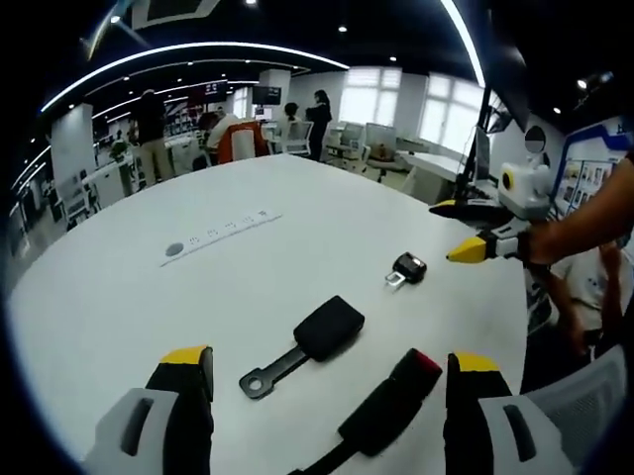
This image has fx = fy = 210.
What's the depth to point (291, 355) in centimeters?
20.9
the depth at point (465, 236) in centimeters?
51.4
Find the distance between point (182, 245) and the camera. [centimeters]
34.3
Can you estimate how far point (299, 420) is from point (315, 155) in centimeters?
398.4
